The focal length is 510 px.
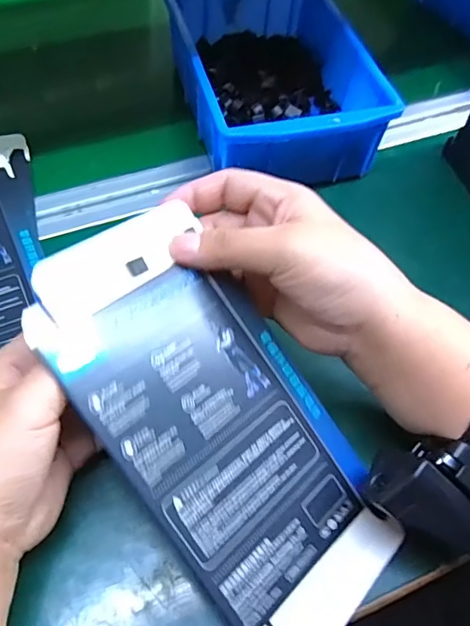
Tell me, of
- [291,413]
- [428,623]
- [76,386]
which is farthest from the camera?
[428,623]

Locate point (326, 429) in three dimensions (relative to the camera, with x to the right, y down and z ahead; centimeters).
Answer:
(4.9, 6.4, 27.4)

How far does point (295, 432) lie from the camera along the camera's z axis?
0.26m

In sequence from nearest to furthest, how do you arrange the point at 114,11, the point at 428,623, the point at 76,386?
the point at 76,386
the point at 428,623
the point at 114,11

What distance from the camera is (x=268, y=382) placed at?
26.5 cm

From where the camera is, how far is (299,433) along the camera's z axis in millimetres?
264

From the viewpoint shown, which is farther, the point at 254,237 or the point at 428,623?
the point at 428,623

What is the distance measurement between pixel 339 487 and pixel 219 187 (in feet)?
0.57

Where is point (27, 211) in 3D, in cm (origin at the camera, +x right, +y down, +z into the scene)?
(-15.3, -7.4, 37.8)

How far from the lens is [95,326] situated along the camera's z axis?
231mm

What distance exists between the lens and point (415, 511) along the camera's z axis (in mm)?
232

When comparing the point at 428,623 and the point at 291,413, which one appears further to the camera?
the point at 428,623

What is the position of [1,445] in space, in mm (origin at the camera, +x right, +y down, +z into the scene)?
(-96, 55, 203)

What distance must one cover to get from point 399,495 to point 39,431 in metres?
0.16

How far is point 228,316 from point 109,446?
9.2cm

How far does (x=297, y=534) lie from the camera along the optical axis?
0.802ft

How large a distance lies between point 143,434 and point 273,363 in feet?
0.27

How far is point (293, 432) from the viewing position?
0.26 meters

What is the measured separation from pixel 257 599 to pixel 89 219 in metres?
0.29

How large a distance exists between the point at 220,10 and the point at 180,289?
0.33m

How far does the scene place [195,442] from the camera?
235 mm

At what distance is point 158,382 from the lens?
0.24 meters

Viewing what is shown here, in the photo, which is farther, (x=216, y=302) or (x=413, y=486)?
(x=216, y=302)
